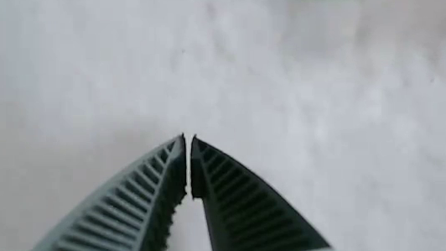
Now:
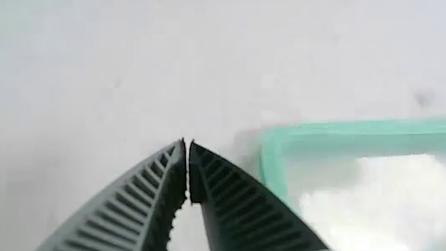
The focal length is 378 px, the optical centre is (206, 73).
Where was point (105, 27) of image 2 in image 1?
out of view
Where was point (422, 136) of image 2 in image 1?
out of view
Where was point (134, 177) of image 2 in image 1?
on the gripper
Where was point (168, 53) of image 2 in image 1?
out of view
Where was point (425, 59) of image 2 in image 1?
out of view
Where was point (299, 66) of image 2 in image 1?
out of view
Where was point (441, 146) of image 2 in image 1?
out of view
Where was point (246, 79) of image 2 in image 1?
out of view
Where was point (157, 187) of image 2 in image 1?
on the gripper
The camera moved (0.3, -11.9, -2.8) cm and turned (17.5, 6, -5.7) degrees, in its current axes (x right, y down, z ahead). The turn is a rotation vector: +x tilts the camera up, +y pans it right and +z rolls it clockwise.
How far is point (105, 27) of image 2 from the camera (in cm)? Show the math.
Same point in image 1: out of view, so can't triangulate
Estimated depth ~ 31.6 cm
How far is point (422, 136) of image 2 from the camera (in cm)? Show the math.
Same point in image 1: out of view, so can't triangulate
Estimated depth ~ 26.6 cm
